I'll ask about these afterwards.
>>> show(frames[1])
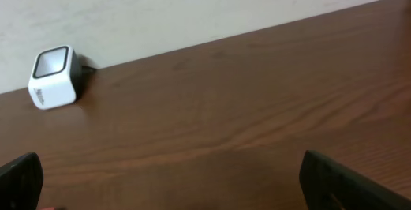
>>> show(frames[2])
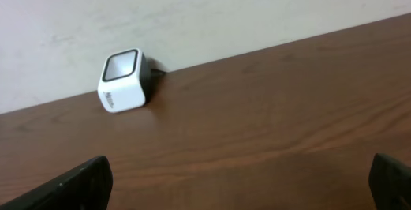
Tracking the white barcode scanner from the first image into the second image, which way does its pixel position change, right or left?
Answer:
right
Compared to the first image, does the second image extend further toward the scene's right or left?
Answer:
left
